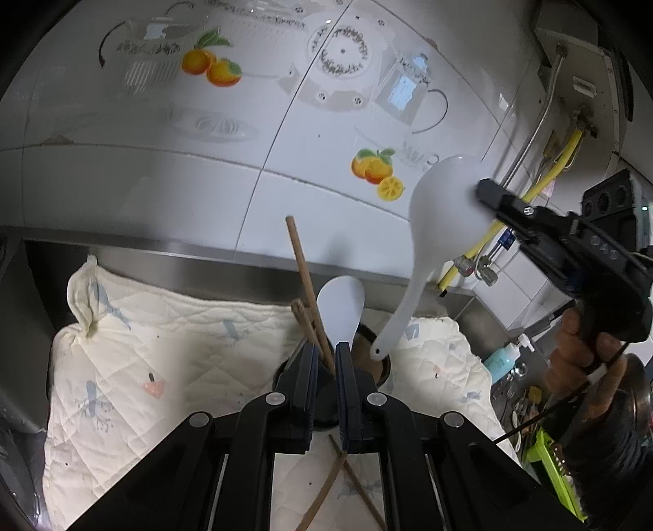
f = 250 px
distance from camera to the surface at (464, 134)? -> Close to 0.299 m.
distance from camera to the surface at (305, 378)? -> Close to 0.092 m.
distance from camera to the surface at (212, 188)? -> Close to 0.243 m.
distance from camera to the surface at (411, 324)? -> Close to 0.509 m.
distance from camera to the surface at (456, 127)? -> Close to 0.288 m.
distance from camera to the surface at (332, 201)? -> Close to 0.313 m.
